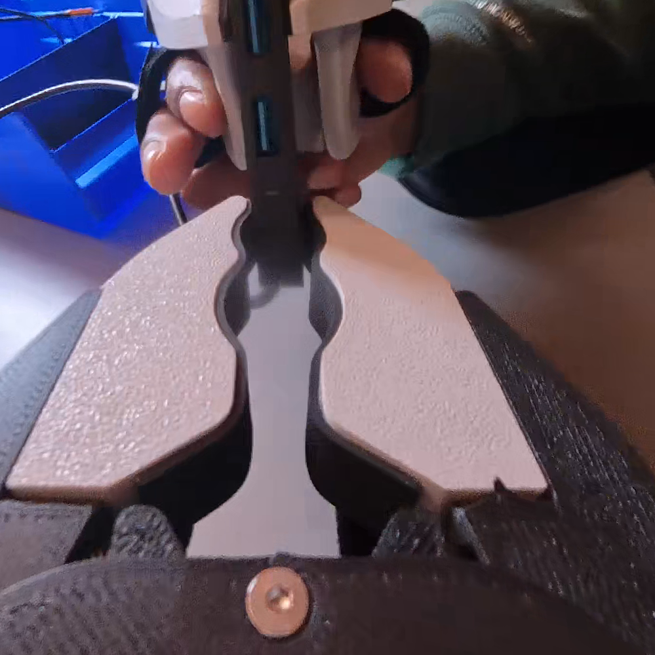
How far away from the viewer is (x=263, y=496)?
22.7 cm

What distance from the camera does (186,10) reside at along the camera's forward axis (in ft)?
0.329

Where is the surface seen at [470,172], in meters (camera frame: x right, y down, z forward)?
(0.082, -0.095, 0.309)

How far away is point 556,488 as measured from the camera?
0.233 ft

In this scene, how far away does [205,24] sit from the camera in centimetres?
9.5

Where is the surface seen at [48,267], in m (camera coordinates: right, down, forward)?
(-0.186, -0.042, 0.330)

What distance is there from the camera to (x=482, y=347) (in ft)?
0.289

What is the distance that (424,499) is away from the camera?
69 mm

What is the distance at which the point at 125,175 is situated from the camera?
0.320 m

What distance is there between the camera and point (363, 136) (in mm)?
214

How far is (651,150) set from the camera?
324 millimetres
